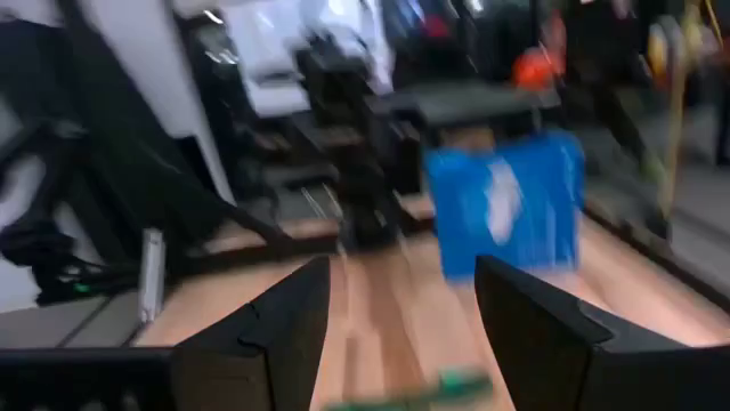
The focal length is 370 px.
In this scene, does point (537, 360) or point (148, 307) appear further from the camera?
point (148, 307)

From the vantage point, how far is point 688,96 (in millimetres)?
3267

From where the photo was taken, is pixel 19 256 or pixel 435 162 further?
pixel 19 256

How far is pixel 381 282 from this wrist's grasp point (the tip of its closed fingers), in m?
0.460

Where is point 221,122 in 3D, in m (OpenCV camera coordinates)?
(-1.403, -0.772, 3.449)

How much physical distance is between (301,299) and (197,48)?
378.0 cm

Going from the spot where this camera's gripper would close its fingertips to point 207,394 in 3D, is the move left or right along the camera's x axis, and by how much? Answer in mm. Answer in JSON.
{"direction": "left", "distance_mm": 29}

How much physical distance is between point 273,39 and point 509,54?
202.5 centimetres

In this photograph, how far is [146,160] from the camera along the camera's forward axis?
1.967 ft

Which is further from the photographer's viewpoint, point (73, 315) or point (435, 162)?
point (73, 315)

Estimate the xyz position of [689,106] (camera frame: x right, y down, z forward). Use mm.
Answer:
(2882, -890, 3307)

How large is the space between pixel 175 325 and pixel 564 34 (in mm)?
2131

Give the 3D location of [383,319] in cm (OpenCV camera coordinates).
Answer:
(1.6, 14.8, 48.0)

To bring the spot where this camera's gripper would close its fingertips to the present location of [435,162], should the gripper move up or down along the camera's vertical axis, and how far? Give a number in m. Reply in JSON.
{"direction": "up", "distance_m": 0.074}

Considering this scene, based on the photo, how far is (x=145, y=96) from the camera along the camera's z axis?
3.108 m

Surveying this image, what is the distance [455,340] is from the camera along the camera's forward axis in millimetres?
421

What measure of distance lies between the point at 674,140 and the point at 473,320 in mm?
3209

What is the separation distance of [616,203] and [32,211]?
2.676 meters

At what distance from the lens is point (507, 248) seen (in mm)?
497

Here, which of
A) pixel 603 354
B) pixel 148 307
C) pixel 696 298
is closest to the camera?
pixel 603 354

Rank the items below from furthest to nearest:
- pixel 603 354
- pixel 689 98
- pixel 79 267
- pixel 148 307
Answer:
pixel 689 98 > pixel 79 267 > pixel 148 307 > pixel 603 354

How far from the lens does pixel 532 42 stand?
3215 millimetres

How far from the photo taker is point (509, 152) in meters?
0.461

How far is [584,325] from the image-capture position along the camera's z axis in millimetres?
64

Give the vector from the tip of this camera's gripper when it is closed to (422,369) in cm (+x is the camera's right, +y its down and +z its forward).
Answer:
(4.4, 15.7, 28.3)

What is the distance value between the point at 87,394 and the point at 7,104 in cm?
311.4

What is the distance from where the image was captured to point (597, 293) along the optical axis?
444 millimetres
